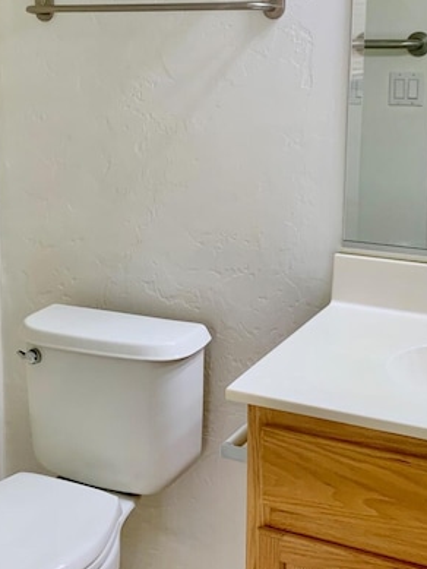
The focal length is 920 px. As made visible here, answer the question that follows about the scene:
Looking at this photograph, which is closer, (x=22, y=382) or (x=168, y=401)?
(x=168, y=401)

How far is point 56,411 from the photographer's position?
196cm

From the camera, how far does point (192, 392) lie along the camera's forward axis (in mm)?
1951

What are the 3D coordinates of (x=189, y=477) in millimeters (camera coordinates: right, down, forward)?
(-56, 426, 2098)

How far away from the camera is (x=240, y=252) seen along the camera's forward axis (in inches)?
76.3

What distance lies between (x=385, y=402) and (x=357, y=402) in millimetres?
40

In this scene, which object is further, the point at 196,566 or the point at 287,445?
the point at 196,566

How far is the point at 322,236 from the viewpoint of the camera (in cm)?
186

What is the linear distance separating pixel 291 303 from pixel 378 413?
62 centimetres

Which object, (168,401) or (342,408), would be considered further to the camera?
(168,401)

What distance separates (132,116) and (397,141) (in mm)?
570

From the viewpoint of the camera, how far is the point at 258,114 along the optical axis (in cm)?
185

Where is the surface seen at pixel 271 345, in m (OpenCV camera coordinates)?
(0.12, 0.13, 1.96)

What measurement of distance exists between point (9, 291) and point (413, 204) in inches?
39.0

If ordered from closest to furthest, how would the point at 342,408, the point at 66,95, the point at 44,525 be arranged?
the point at 342,408 → the point at 44,525 → the point at 66,95

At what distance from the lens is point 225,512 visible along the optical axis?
2.08m

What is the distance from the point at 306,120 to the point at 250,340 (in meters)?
0.48

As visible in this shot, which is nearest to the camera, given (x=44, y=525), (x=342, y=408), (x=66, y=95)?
(x=342, y=408)

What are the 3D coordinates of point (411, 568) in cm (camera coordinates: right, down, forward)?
(28, 40, 138)

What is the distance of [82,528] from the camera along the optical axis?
5.60 feet

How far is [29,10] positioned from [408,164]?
88 cm

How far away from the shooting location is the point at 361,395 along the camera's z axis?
1.38m

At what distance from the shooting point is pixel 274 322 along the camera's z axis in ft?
6.38
